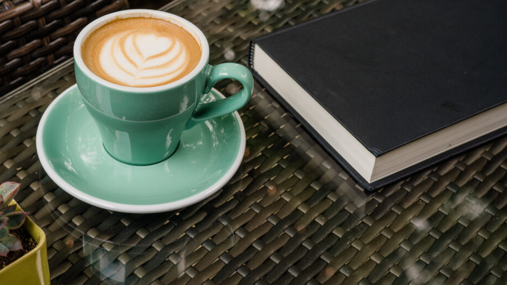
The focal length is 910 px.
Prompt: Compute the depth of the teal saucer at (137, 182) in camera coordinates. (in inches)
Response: roughly 27 inches

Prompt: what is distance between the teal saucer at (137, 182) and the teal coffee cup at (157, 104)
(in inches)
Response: roughly 3 inches

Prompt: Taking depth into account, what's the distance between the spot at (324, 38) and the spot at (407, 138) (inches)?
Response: roughly 5 inches

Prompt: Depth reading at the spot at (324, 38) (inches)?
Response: roughly 32 inches

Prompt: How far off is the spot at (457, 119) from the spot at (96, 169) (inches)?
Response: roughly 11 inches

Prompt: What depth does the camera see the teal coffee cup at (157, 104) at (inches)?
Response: roughly 26 inches

